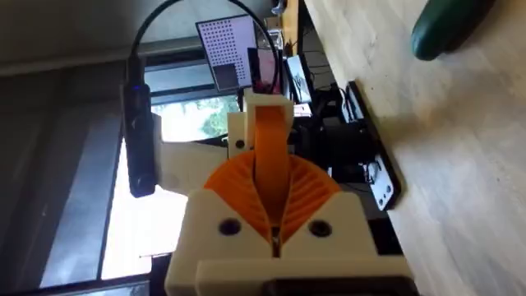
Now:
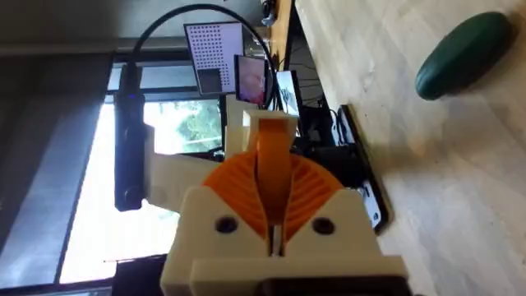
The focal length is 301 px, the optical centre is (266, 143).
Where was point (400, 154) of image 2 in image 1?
[407, 123]
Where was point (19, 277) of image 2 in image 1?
[66, 275]
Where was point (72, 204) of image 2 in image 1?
[108, 206]
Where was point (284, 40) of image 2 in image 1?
[295, 28]
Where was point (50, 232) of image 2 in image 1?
[90, 233]
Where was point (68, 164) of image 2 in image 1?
[101, 168]
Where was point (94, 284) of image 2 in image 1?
[133, 278]
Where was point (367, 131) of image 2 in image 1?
[375, 105]
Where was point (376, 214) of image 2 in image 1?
[388, 187]
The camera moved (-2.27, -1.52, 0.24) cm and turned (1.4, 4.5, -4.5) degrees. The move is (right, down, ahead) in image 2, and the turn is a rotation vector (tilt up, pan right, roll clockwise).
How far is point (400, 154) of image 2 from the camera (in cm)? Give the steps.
Match in image 1: (407, 123)
Lens distortion: small
Without the rotation = (407, 123) rotated by (-1.4, -4.5, 4.5) degrees = (380, 141)
Parallax in x = 380 - 400 = -20 px
Pixels from centre = 380 - 266 = 114 px
Depth = (focal length * move right - pixels from centre * move ahead) / parallax = (301 * (-2.27) - 114 * 0.24) / (-20) = (-683.27 - 27.36) / (-20) = -710.63 / (-20) = 35.5 cm
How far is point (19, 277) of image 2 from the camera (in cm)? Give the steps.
Match in image 1: (66, 275)
Lens distortion: small
Without the rotation = (66, 275) rotated by (-1.4, -4.5, 4.5) degrees = (16, 274)
Parallax in x = 16 - 19 = -3 px, too small to triangulate
Depth ≈ 259.6 cm
